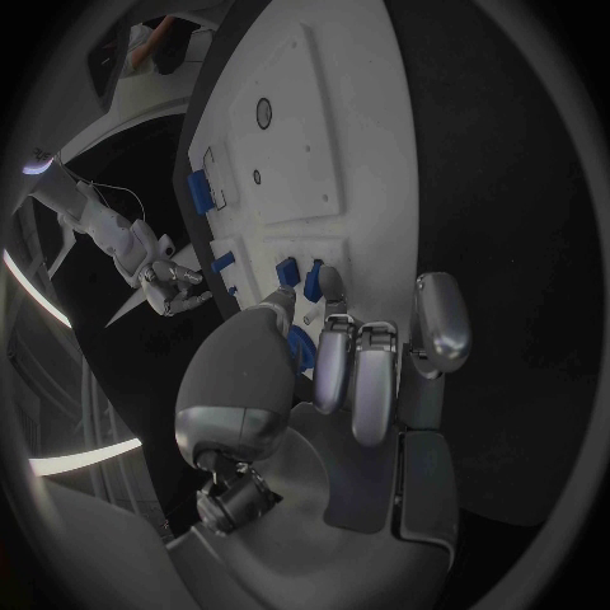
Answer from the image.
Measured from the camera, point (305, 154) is one hundred four millimetres away.
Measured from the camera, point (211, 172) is one hundred eighty-seven millimetres away.
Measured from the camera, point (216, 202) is two hundred twelve millimetres away.
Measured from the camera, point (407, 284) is one hundred eight millimetres away.
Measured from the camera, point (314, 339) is two hundred twenty-four millimetres away.
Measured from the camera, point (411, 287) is one hundred six millimetres away.
